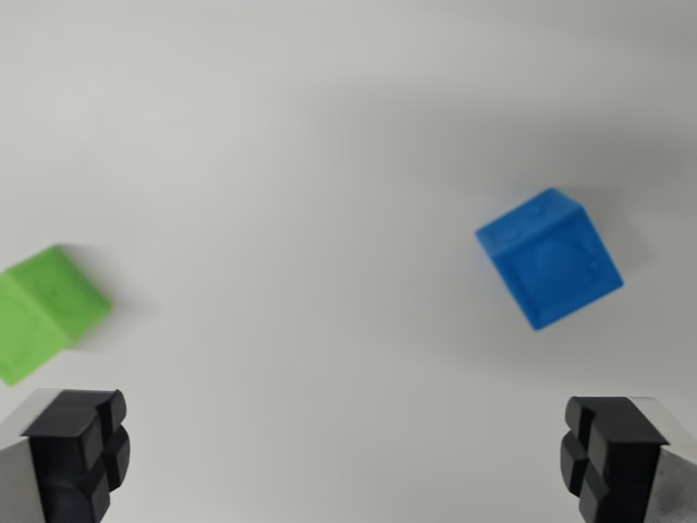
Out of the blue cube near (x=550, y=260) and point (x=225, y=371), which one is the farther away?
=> Point (x=225, y=371), I'd say.
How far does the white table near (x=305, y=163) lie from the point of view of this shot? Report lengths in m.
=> It's roughly 0.337 m from the lens.
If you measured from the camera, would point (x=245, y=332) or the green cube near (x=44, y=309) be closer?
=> The green cube near (x=44, y=309), it seems.
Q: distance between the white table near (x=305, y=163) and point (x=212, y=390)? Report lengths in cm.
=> It comes to 17.2 cm.
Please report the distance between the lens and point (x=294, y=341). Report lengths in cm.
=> Roughly 37.3 cm from the viewpoint.
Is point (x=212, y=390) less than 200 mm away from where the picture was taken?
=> no
